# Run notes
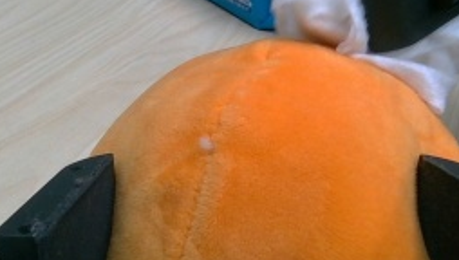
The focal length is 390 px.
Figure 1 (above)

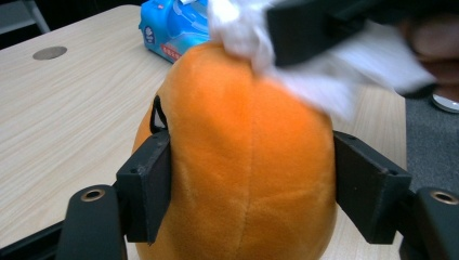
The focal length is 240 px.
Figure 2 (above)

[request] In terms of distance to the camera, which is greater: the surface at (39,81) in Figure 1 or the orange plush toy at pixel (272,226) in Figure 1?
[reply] The surface at (39,81) in Figure 1 is further away.
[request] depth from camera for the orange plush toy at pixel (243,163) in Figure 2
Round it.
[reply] 7 cm, roughly.
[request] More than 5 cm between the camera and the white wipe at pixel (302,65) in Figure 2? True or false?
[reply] True.
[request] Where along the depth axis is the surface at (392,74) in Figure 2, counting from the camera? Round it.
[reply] 9 cm.
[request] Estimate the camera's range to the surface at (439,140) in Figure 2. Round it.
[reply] Close to 106 cm.
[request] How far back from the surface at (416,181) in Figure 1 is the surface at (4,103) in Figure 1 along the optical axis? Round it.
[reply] By about 13 cm.
